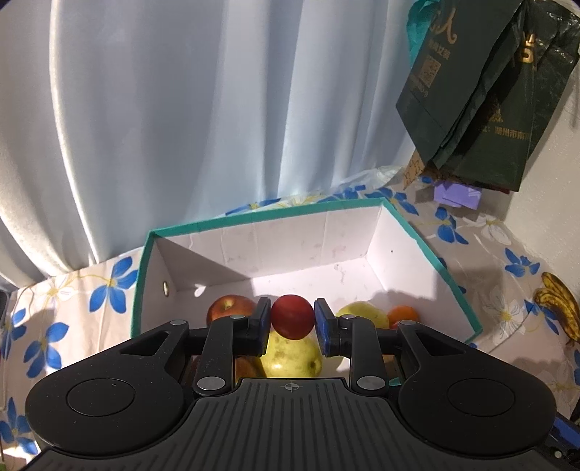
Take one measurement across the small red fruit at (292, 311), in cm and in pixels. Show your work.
Actual span ≈ 2.5 cm
Edge pixels: (292, 294), (292, 339)
Span in pixels = 339 - 294 = 45 px
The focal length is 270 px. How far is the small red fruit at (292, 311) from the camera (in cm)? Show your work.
Depth = focal length * actual span / span in pixels = 270 * 2.5 / 45 = 15.0 cm
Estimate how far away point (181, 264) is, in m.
0.310
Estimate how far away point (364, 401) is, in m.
0.052
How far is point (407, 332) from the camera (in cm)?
8.9
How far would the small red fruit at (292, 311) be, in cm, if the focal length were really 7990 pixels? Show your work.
Depth = focal length * actual span / span in pixels = 7990 * 2.5 / 45 = 443.9 cm
